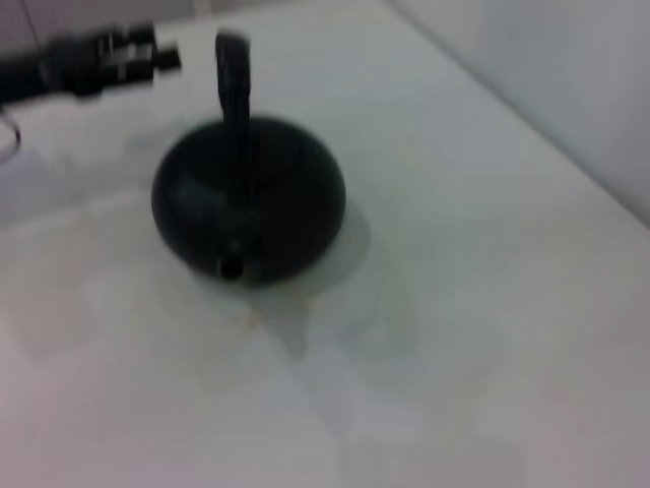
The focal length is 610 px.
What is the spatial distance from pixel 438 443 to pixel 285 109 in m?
0.363

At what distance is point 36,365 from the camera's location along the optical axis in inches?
16.25

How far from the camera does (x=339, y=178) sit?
1.477 ft

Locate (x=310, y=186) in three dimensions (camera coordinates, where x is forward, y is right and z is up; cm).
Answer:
(41.8, -1.5, 4.0)

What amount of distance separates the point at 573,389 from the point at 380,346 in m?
0.128

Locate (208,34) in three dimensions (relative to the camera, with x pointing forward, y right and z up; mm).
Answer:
(705, -140, 241)

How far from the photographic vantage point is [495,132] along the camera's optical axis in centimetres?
58.8

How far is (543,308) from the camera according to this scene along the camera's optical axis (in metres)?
0.450

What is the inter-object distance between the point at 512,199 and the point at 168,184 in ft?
0.938

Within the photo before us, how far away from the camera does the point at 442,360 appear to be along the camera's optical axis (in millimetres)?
420

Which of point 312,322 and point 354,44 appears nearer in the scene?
point 312,322

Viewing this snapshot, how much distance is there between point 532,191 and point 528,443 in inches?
9.17

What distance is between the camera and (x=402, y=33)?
0.712m

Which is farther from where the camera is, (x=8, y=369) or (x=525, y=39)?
(x=525, y=39)

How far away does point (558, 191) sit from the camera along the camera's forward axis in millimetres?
534

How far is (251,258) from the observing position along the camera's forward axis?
39.2 centimetres

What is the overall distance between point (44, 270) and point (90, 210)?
0.067 meters

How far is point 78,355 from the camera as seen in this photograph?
41.9 cm

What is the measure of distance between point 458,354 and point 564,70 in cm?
28.6

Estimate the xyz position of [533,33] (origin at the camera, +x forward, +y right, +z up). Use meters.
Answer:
(0.566, 0.184, 0.194)
